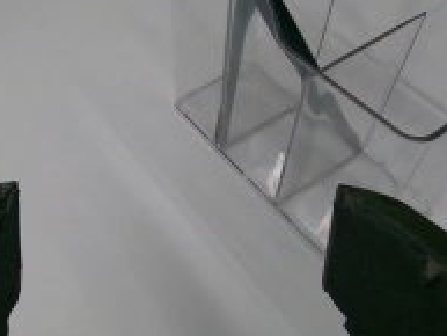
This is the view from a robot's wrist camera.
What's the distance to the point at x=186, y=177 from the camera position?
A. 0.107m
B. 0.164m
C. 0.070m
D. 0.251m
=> D.
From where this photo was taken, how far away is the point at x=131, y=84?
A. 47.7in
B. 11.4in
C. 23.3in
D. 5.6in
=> B.
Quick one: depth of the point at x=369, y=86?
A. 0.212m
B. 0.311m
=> A.
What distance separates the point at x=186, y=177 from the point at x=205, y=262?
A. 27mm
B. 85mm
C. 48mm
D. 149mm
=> C.
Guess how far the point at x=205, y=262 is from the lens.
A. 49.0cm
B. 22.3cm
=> B.
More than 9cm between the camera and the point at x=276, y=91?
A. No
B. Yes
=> B.
